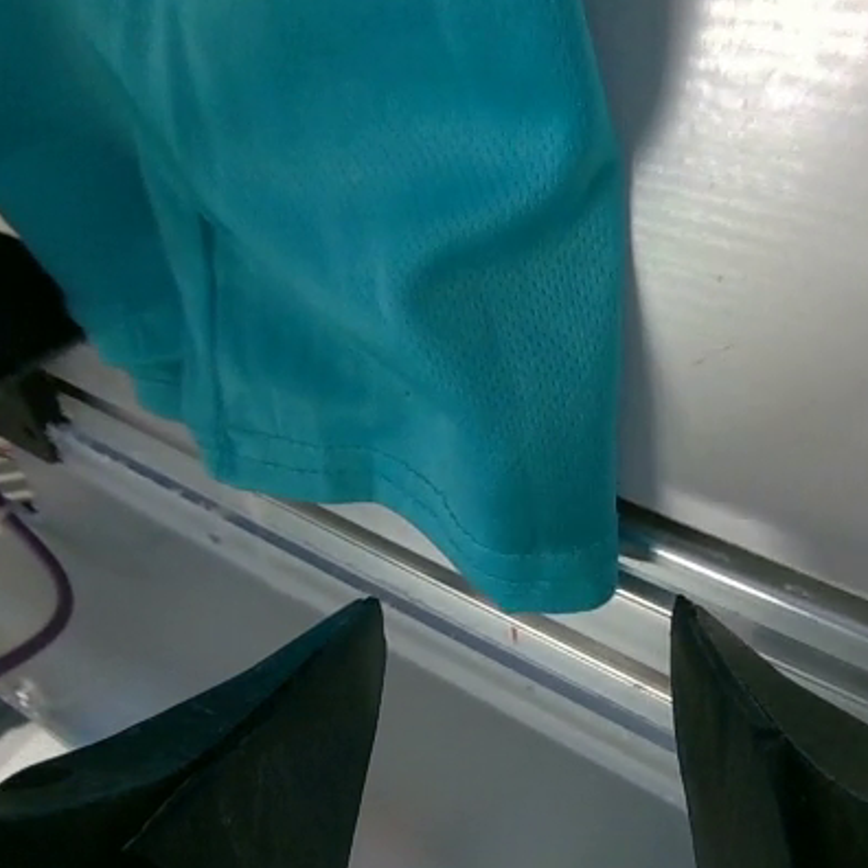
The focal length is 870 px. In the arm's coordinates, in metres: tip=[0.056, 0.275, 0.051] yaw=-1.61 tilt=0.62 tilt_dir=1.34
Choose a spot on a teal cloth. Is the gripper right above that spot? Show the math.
Teal cloth: at (329, 213)
Spot straight below the gripper: (589, 553)
Gap right in the image: about -0.047 m
Gap up in the image: about 0.057 m
Image right, in the arm's axes = (cos(yaw), sin(yaw)) = (cos(-1.61), sin(-1.61)) = (-0.039, -0.999)
Image up, in the arm's axes = (-sin(yaw), cos(yaw)) = (0.999, -0.039)
Move = gap right * image right + gap up * image up = -0.047 * (-0.039, -0.999) + 0.057 * (0.999, -0.039) = (0.059, 0.045) m
New position = tip + move = (0.056, 0.275) + (0.059, 0.045) = (0.115, 0.320) m
Length of the move = sqrt(0.059^2 + 0.045^2) = 0.074 m
Lined up (within 0.02 m)? 0.074 >= 0.02, so no
